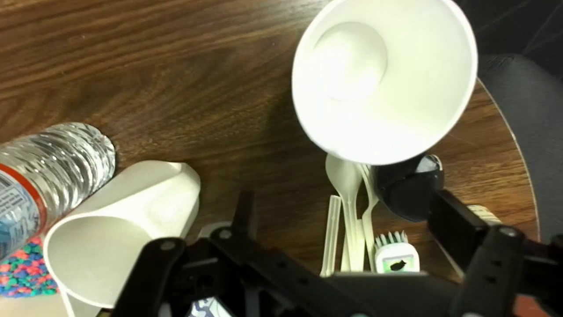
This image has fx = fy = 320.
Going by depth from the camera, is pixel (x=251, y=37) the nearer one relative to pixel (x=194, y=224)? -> yes
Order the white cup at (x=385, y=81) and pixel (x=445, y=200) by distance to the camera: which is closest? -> pixel (x=445, y=200)
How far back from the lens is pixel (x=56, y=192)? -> 22.3 centimetres
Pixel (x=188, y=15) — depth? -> 25.2 centimetres
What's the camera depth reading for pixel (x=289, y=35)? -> 25.5 centimetres
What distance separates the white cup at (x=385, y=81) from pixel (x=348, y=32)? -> 4.8 centimetres
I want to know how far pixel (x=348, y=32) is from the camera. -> 24.9 centimetres
